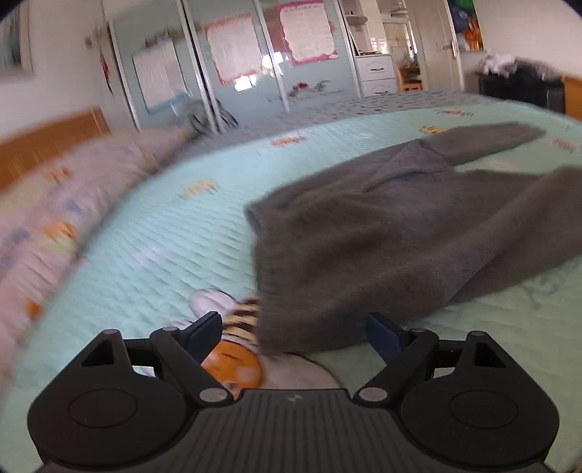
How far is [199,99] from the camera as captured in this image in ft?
6.86

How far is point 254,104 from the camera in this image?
85.74 inches

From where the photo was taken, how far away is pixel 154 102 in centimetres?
203.2

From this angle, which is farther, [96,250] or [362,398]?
[96,250]

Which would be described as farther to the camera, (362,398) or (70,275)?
(70,275)

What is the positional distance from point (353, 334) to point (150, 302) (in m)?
0.27

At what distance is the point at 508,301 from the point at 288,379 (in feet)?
0.63

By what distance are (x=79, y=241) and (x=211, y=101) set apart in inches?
84.22

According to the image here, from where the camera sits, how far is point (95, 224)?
0.54 m

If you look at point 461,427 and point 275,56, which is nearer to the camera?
point 461,427

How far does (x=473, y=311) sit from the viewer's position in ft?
0.59

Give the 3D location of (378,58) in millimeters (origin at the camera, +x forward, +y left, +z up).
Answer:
(1993, -790, 1809)

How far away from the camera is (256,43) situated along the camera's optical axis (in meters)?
1.89

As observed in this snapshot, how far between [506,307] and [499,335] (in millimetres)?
33

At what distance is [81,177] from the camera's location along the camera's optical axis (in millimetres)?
643

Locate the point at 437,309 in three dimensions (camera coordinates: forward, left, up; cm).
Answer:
(19.2, -11.4, -4.6)

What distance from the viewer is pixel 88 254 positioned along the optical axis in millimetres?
495
